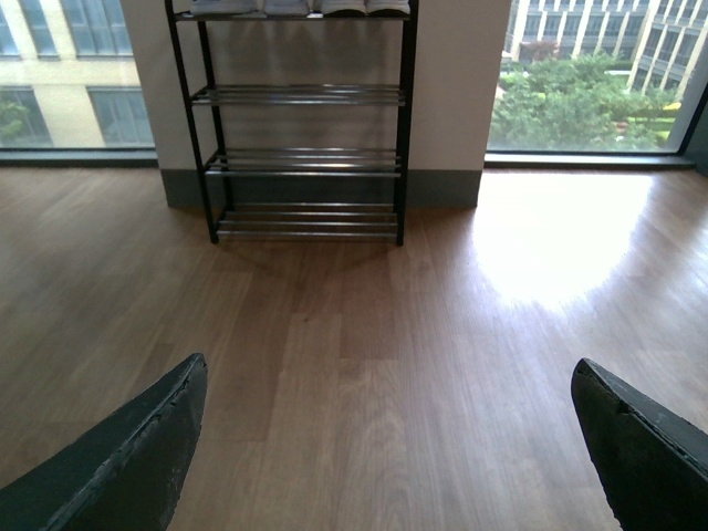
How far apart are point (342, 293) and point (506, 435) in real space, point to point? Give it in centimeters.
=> ~44.7 centimeters
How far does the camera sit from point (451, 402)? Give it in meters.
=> ~0.722 meters
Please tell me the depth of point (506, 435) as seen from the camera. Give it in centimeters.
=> ~67.1 centimeters
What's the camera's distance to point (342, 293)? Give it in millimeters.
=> ~974 millimeters
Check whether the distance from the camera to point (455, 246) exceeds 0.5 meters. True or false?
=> true
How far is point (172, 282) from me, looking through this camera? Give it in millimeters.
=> ~1008 millimeters
